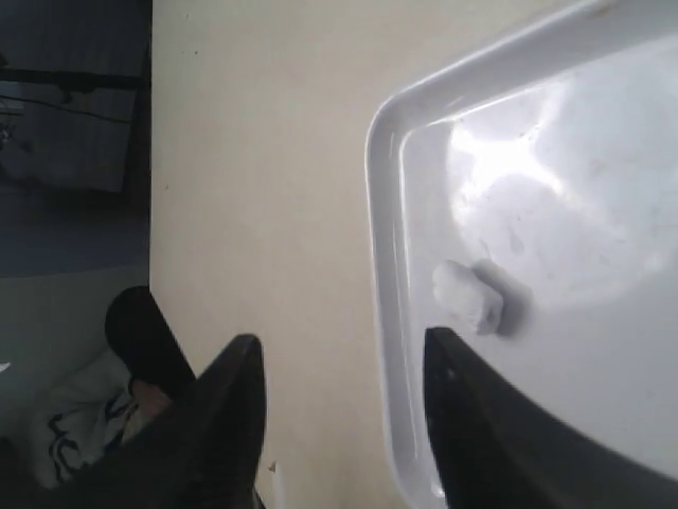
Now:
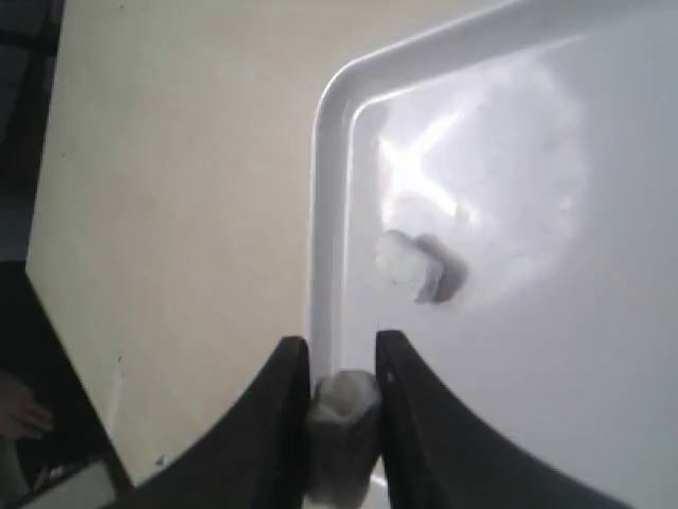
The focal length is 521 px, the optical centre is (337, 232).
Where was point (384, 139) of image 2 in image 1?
[434, 166]
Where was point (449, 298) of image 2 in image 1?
[513, 332]
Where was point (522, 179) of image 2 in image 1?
[573, 206]
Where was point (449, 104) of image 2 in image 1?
[492, 129]
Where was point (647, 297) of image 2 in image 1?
out of view
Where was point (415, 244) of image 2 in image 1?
[471, 273]
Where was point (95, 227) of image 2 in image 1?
[198, 255]
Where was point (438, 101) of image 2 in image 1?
[480, 126]
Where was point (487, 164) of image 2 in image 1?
[536, 191]
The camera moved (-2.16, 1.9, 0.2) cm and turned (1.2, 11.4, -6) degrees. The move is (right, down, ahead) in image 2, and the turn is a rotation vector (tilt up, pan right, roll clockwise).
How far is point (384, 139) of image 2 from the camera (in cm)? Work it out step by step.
In image 1: (434, 166)
Lens distortion: small
With the camera's turn undone = (434, 166) rotated by (-1.2, -11.4, 6) degrees = (335, 183)
Shift in x = 335 - 384 = -49 px
Pixels from centre = 335 - 337 = -2 px
Depth = (focal length * move right - pixels from centre * move ahead) / shift = (521 * (-2.16) - (-2) * 0.2) / (-49) = (-1125.36 - (-0.4)) / (-49) = -1124.96 / (-49) = 23.0 cm
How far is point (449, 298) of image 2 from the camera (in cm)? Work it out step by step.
In image 1: (513, 332)
Lens distortion: small
With the camera's turn undone = (513, 332) rotated by (-1.2, -11.4, 6) degrees = (393, 351)
Shift in x = 393 - 449 = -56 px
Pixels from centre = 393 - 337 = 56 px
Depth = (focal length * move right - pixels from centre * move ahead) / shift = (521 * (-2.16) - 56 * 0.2) / (-56) = (-1125.36 - 11.2) / (-56) = -1136.56 / (-56) = 20.3 cm
